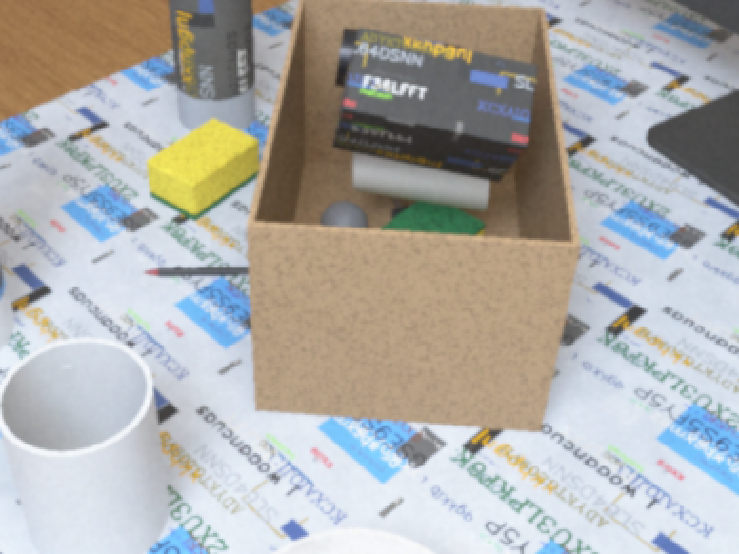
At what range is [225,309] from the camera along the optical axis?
0.822 meters

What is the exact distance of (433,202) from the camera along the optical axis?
2.760 feet

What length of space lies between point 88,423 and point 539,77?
1.402ft

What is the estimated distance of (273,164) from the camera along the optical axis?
71.5cm

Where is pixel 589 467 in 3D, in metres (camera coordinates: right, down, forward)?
(0.148, 0.128, 0.724)

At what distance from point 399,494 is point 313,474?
0.191ft

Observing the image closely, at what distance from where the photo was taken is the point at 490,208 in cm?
92.3

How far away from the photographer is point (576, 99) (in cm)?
106.3

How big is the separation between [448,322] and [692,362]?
0.228 metres

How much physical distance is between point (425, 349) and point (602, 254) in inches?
10.13

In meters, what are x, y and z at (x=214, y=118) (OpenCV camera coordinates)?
(-0.141, -0.143, 0.944)

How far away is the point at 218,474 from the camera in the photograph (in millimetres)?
706

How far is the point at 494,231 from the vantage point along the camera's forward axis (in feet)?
2.953

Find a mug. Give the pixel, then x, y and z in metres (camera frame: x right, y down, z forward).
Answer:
[96, 486], at (-0.153, 0.117, 0.593)

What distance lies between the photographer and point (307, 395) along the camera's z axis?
2.406 feet
